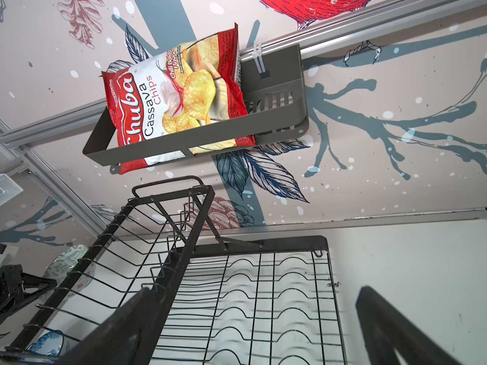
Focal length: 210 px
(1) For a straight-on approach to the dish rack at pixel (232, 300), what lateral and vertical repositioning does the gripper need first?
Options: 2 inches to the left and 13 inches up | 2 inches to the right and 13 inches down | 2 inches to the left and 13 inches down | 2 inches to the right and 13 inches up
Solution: 2 inches to the left and 13 inches down
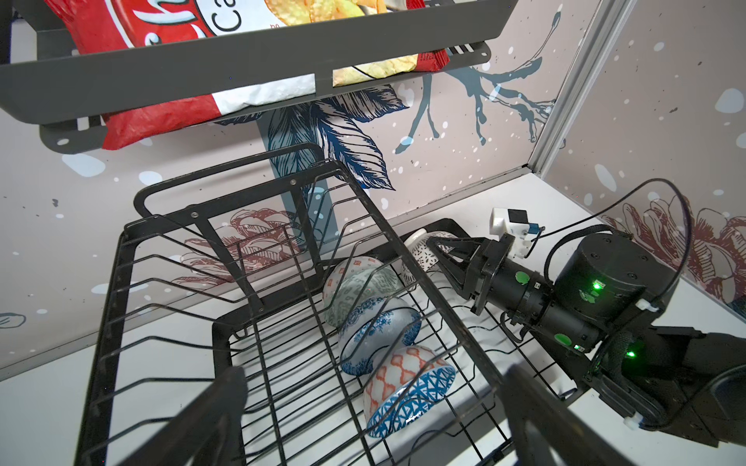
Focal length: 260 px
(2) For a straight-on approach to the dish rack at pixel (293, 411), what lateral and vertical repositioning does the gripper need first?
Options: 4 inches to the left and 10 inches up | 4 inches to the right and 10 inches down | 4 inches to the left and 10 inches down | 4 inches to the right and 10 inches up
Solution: 4 inches to the left and 10 inches down
